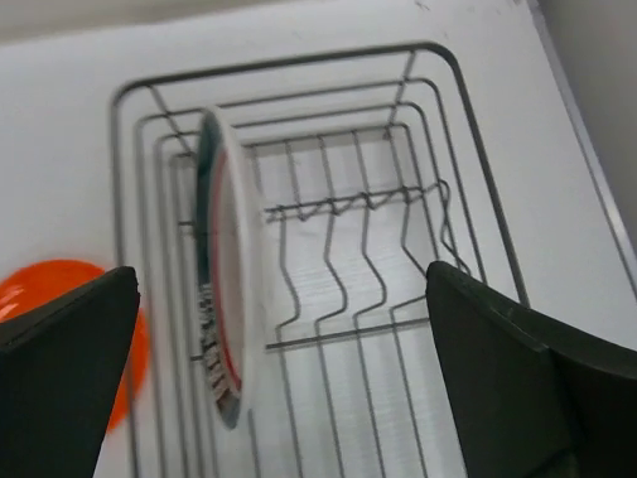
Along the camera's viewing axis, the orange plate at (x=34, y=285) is 16.1 inches out.
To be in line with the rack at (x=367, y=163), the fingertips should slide 2.7 inches right.
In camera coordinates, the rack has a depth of 17.8 inches.
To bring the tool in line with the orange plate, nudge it left.
